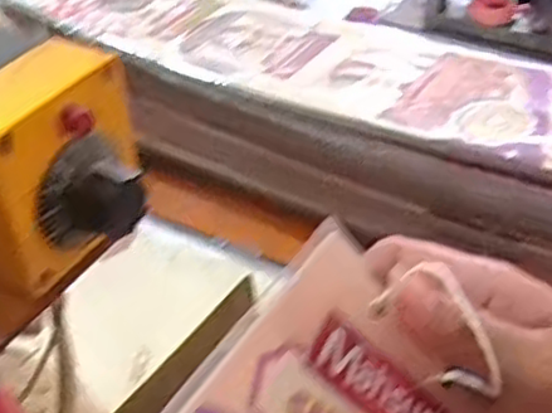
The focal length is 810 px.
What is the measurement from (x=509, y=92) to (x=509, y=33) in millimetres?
2414

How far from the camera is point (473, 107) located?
52.1cm

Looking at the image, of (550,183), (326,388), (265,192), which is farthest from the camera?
(265,192)

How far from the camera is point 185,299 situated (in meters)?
0.57

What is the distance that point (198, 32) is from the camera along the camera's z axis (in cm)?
63.8

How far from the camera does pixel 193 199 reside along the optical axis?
0.68 meters

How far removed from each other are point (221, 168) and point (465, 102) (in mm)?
209

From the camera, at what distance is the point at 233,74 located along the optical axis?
1.982ft

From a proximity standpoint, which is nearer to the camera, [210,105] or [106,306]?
[106,306]

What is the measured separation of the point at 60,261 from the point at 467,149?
10.71 inches

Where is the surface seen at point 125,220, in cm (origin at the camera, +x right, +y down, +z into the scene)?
(-6.0, 0.6, 32.6)

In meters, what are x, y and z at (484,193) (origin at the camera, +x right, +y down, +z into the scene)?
(0.130, -0.008, 0.496)

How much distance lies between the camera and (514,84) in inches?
21.31

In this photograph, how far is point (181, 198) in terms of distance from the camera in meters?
0.69

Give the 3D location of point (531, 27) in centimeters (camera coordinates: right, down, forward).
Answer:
(84.2, -59.2, 261.1)

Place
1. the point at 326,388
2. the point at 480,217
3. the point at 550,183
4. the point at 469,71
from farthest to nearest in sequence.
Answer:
1. the point at 469,71
2. the point at 480,217
3. the point at 550,183
4. the point at 326,388

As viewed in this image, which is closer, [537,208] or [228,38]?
[537,208]

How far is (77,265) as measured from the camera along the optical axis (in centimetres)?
32.8

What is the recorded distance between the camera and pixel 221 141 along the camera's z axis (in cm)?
63.5

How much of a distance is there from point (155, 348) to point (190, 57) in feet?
0.73

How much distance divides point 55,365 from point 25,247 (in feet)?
0.39

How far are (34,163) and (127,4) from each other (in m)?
0.41

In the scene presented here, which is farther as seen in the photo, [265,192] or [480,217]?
[265,192]
